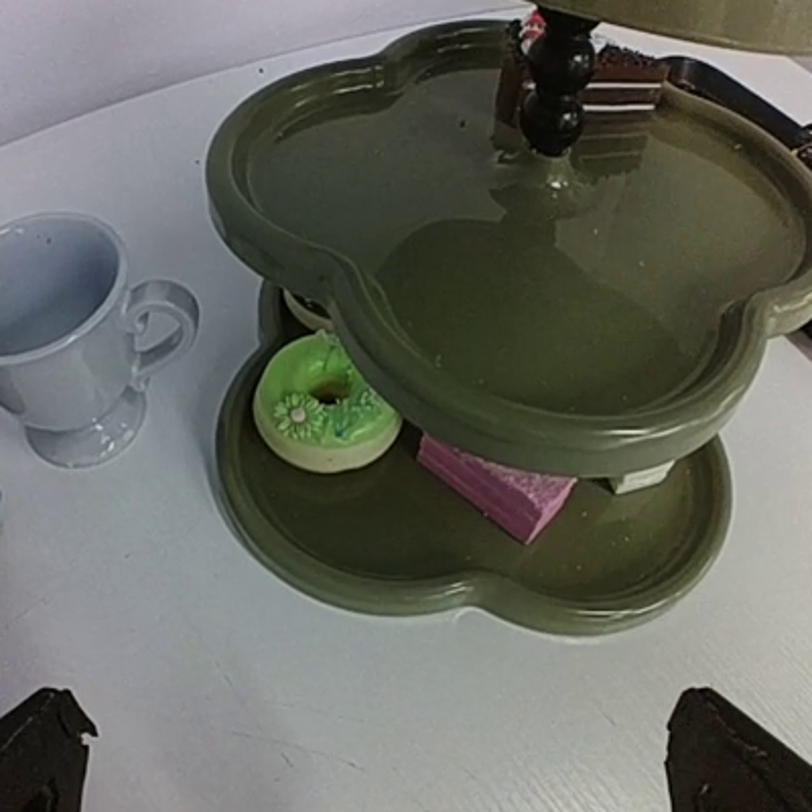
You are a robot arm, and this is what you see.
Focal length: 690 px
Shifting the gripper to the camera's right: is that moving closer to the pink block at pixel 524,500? Yes.
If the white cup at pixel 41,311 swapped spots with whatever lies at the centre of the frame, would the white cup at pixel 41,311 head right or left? Right.
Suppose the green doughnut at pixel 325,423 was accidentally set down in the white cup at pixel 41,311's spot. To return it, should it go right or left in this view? Right.
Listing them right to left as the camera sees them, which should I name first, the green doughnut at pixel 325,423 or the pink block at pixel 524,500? The pink block.
